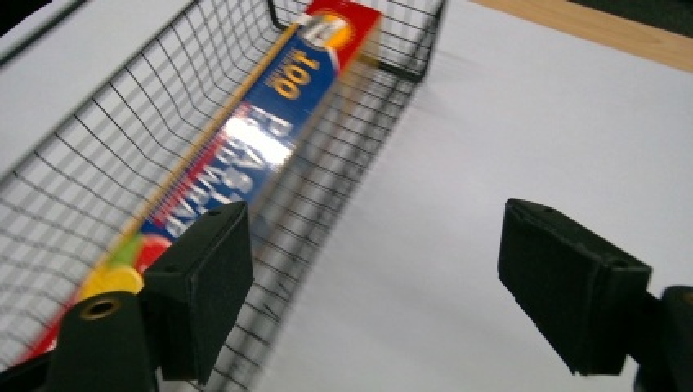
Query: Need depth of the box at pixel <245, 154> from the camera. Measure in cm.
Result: 20.0
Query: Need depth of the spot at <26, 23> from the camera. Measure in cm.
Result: 32.3
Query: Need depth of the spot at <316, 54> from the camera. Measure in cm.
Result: 23.1
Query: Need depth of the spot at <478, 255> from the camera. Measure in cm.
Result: 23.2
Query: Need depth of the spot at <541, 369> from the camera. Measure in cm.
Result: 20.5
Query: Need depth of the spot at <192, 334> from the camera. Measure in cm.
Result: 6.4
